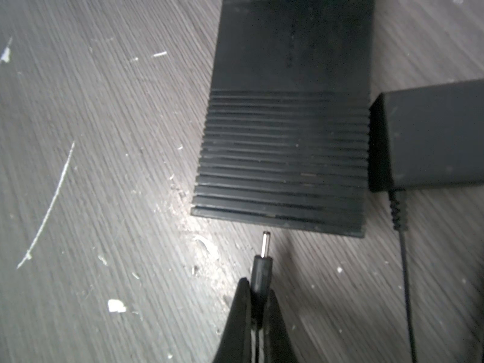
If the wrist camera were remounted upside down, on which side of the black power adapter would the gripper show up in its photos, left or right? right
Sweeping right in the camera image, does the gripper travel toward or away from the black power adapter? toward
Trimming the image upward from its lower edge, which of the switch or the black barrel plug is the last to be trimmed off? the switch
